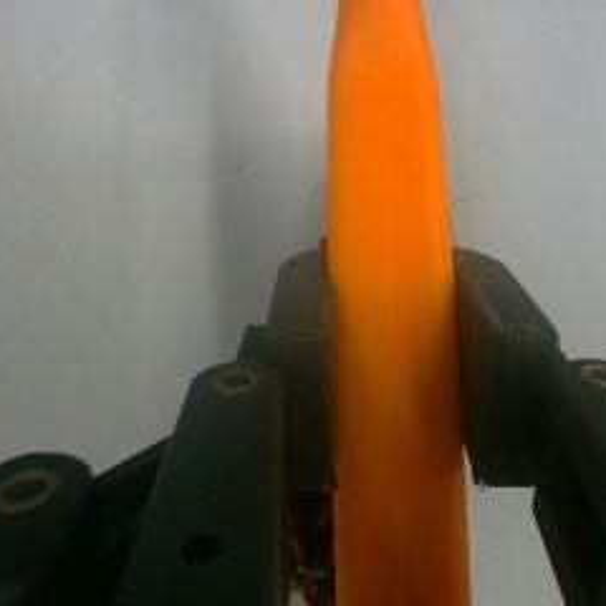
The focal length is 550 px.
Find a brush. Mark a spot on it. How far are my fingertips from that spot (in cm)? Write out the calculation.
Where the fingertips would meet: pixel (390, 334), depth ≈ 11.2 cm
Brush: pixel (390, 190), depth ≈ 8.9 cm
Ahead = object depth − fingertip depth = 8.9 − 11.2 = -2.3 cm
Right of the fingertips ≈ -0.2 cm
Down from the fingertips ≈ -2.5 cm
Straight-line distance = √(ahead² + right² + down²) = √((-2.3)² + (-0.2)² + (-2.5)²) = 3.4 cm
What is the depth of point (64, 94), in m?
0.151
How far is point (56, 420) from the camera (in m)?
0.131
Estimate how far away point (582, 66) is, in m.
0.210
